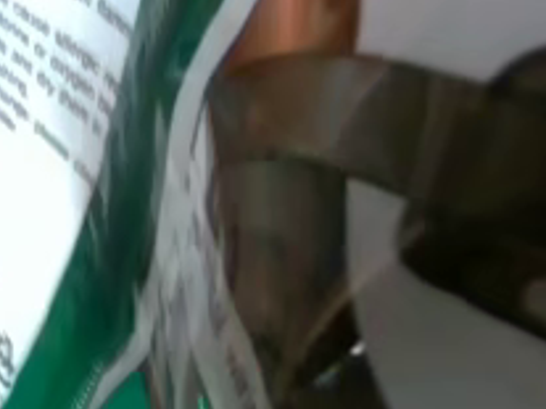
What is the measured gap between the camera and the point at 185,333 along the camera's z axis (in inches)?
2.91

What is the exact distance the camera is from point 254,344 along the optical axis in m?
0.066

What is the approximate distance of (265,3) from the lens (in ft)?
0.209

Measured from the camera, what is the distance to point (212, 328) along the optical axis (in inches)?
2.74

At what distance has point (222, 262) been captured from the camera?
0.223 feet

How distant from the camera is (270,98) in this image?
64mm

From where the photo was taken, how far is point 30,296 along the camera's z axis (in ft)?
0.369

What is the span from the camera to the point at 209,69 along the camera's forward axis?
0.068 meters
